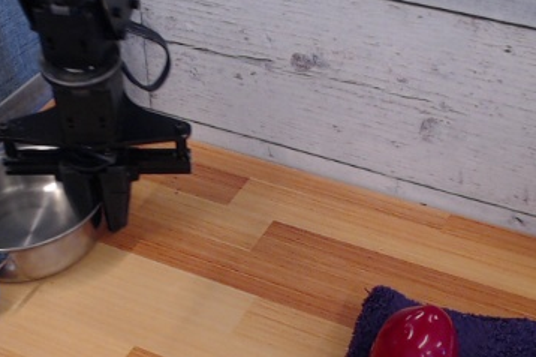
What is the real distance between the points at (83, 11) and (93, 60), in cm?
2.7
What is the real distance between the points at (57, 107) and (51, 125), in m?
0.028
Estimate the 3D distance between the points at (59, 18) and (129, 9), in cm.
4.1
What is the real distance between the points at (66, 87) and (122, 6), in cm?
4.6
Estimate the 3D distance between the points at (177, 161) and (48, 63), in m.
0.088
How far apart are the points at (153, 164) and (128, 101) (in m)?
0.037
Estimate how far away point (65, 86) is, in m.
0.434
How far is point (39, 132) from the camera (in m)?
0.478
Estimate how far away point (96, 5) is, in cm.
41.6
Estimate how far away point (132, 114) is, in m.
0.486
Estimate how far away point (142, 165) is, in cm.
49.4
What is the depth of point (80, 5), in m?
0.412
